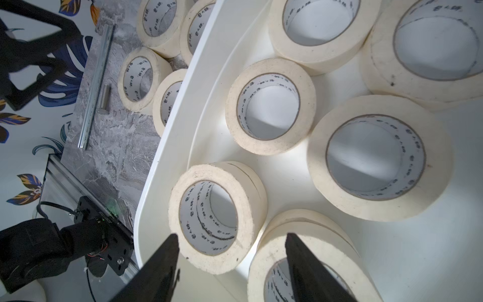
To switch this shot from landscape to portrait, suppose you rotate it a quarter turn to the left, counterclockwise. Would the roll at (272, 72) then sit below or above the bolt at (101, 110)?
Above
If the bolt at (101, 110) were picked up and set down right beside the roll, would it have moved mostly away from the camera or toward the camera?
Toward the camera
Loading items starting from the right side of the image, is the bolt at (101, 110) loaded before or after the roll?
After
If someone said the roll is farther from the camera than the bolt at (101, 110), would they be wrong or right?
Wrong
